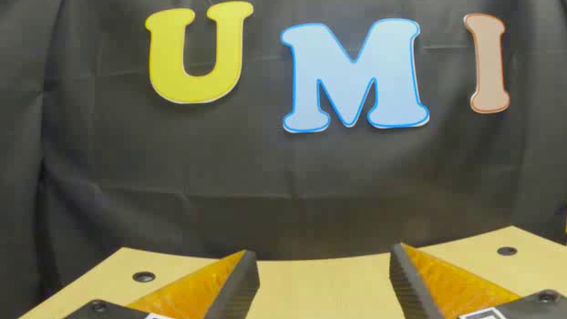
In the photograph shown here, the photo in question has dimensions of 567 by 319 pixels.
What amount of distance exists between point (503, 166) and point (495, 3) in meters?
0.579

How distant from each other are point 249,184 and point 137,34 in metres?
0.628

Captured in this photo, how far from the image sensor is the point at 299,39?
71.9 centimetres

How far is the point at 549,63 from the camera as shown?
552 millimetres

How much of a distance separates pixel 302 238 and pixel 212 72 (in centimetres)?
56.6

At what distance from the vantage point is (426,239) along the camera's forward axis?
29.66 inches

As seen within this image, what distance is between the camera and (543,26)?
20.92 inches

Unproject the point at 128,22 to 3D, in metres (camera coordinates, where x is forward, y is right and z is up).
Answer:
(0.752, -0.525, 0.474)

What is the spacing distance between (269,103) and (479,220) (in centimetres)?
73.5

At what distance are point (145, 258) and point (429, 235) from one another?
32.00 inches

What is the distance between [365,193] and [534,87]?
626 millimetres

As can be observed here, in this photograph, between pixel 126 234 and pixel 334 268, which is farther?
pixel 126 234

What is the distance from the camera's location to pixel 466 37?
2.148 feet

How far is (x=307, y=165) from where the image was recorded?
760 mm

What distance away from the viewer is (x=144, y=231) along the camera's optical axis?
0.825 metres

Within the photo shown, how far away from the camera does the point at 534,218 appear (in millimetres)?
667

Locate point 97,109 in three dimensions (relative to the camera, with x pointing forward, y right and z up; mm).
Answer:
(796, -611, 156)

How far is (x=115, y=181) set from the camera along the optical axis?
0.816 m

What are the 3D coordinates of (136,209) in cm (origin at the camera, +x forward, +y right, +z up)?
(82.0, -46.0, -18.7)
